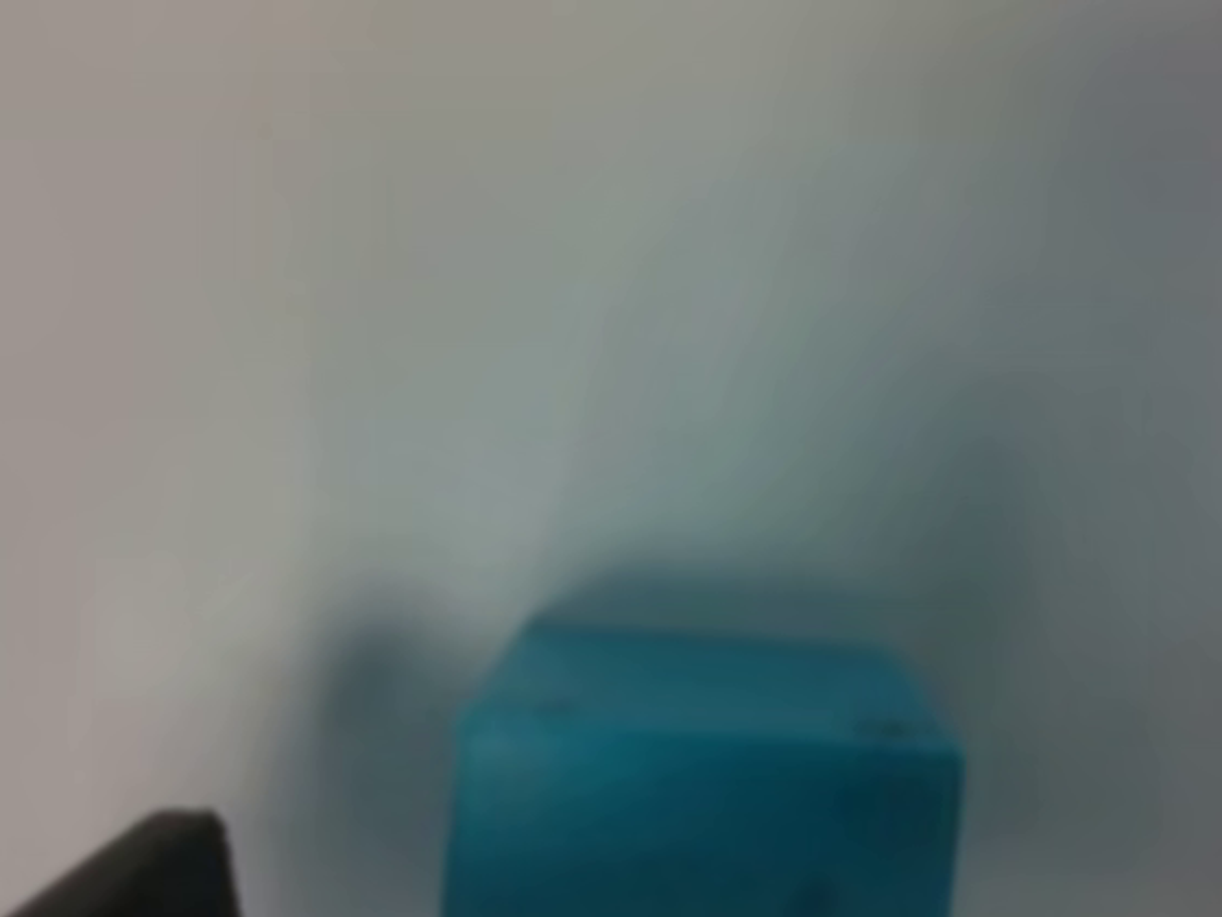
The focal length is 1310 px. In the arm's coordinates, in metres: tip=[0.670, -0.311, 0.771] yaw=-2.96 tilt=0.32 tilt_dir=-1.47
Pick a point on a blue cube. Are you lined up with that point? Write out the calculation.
Blue cube: pixel (703, 854)
Going straight down, the gripper lands at: (738, 869)
Offset right in the image: about -0.004 m
Offset up in the image: about 0.005 m
Image right, in the arm's axes = (cos(yaw), sin(yaw)) = (cos(-2.96), sin(-2.96)) = (-0.984, -0.181)
Image up, in the arm's axes = (-sin(yaw), cos(yaw)) = (0.181, -0.984)
Move = offset right * image right + offset up * image up = -0.004 * (-0.984, -0.181) + 0.005 * (0.181, -0.984) = (0.005, -0.004) m
New position = tip + move = (0.670, -0.311) + (0.005, -0.004) = (0.675, -0.315) m
Length of the move = sqrt(0.005^2 + (-0.004)^2) = 0.006 m
Lined up (within 0.02 m)? 0.006 < 0.02, so yes
